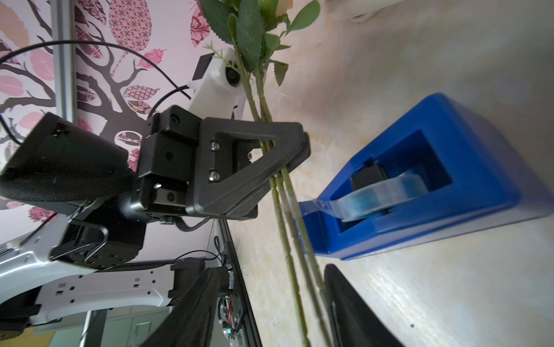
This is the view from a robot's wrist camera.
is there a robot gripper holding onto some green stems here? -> yes, a black gripper has them
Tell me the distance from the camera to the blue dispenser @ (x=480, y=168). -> 8.2 cm.
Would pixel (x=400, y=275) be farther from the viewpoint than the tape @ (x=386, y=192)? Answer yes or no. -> Yes.
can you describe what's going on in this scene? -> a black robot gripper on a white arm is holding some thin green stems with leaves, next to a blue tape dispenser on a pale tabletop. the wall behind has a pink pattern with trees, and there are some cables around. the tips of two dark fingers poke in at the bottom edge of the view.
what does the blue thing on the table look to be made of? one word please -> plastic
